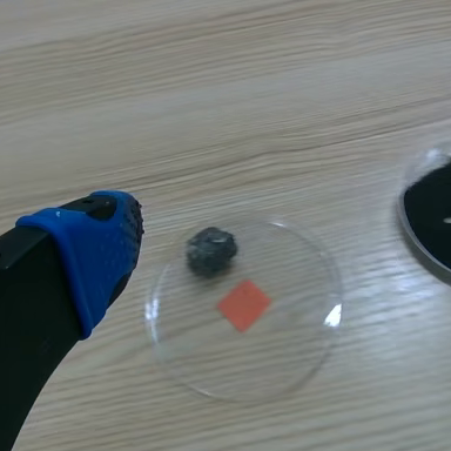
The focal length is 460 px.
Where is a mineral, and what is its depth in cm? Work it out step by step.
Pixel: (211, 250)
Opposite edges: (186, 253), (236, 253)
Size in pixels = 236 - 186 = 50 px
Actual size ≈ 2.4 cm
Depth = focal length × actual size / size in pixels = 460 × 2.4 / 50 = 22.1 cm
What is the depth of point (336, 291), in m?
0.220
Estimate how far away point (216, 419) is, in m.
0.193
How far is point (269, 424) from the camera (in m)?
0.191
